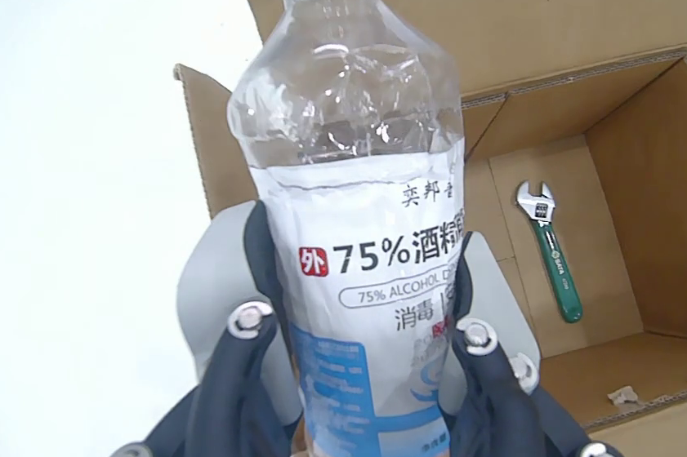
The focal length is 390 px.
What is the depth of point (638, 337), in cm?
40.1
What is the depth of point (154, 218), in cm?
41.3
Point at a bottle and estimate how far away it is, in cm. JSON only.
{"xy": [342, 131], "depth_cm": 8.9}
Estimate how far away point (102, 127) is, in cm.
42.3
